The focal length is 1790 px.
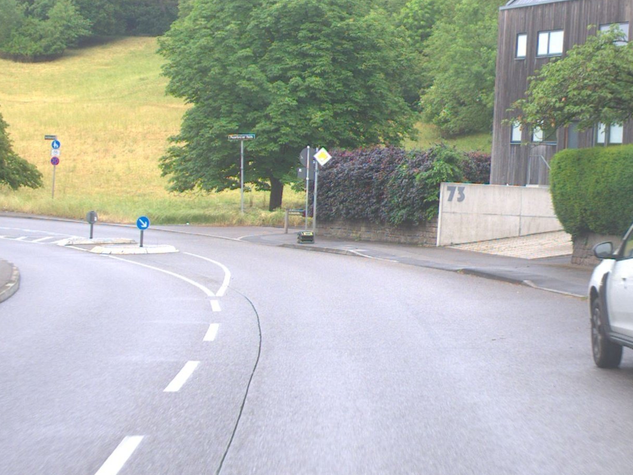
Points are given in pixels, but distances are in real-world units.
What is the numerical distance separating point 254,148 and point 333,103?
12.9 ft

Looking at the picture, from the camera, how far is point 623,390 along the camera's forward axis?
15.1 meters

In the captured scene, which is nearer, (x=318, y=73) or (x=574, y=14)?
(x=574, y=14)

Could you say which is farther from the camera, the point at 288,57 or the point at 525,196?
the point at 288,57

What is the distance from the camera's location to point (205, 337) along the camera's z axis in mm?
21226

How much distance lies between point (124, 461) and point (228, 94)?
2725 inches

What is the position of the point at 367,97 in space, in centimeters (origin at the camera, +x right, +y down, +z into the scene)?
(222, -608, 7857)

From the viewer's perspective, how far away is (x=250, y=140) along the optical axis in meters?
78.2

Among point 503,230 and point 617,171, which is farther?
point 503,230

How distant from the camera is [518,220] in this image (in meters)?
51.9

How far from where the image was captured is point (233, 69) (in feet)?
254

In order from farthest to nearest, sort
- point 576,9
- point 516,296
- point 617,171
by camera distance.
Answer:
point 576,9
point 617,171
point 516,296

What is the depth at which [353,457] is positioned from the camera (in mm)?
10950

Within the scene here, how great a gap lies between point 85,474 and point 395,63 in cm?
6957

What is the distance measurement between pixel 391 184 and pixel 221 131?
22.9m

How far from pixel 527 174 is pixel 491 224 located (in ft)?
30.3

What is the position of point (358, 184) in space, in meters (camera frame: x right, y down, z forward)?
(1.38, -1.72, 58.79)

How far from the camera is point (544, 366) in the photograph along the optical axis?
56.6ft

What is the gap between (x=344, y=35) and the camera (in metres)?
78.0

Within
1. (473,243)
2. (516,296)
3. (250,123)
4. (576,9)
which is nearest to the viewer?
(516,296)

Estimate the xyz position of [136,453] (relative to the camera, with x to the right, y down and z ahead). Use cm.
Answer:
(-110, 131, 1096)

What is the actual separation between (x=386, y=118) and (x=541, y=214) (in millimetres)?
28465

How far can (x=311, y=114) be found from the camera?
7722 cm
